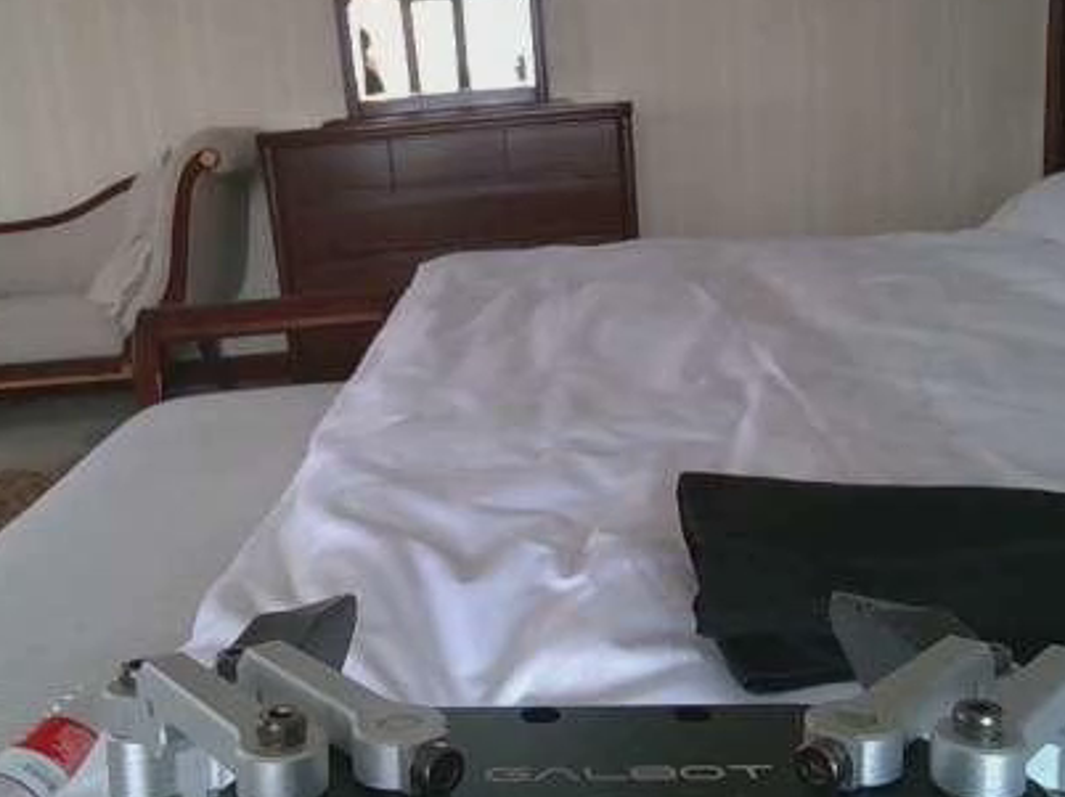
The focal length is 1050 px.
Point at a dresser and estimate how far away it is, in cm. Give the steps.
Pixel: (372, 197)
Edges: (271, 215), (630, 181)
Span in the image = √((630 - 271)² + (215 - 181)²) = 361 px
True span ≈ 113.0 cm
Distance from the camera = focal length · true span / span in the image = 1050 · 113.0 / 361 = 328.7 cm
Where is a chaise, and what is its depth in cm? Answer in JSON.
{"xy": [149, 250], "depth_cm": 307.1}
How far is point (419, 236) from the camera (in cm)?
331.1
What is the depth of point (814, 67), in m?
3.717
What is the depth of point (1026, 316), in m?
1.070
